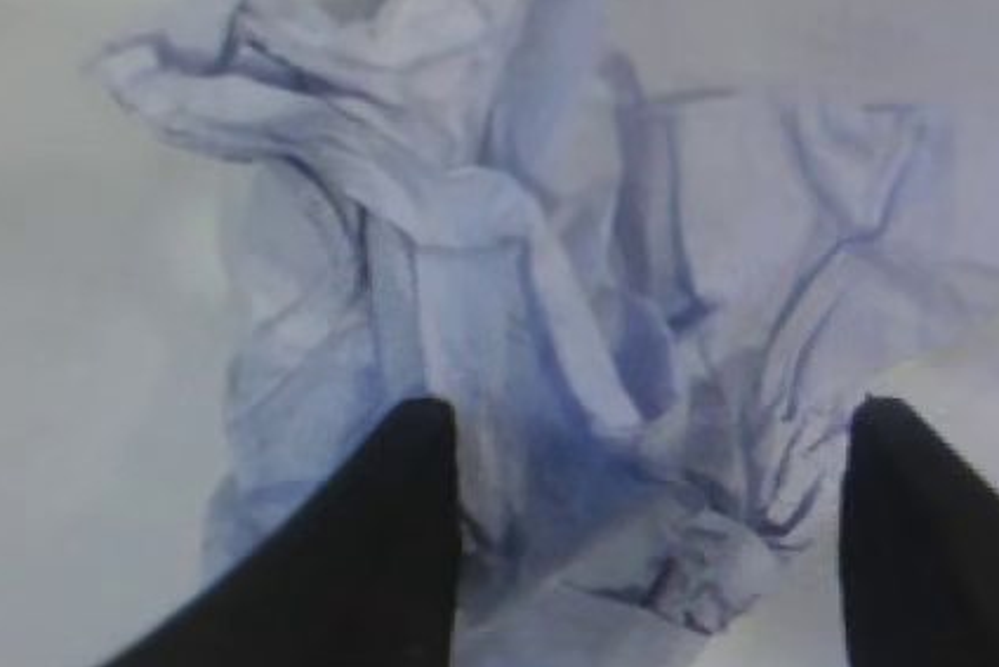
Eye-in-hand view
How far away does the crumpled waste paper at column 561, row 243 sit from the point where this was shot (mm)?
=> 128
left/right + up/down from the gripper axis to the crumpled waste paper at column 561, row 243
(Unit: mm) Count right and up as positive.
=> (-10, +20)
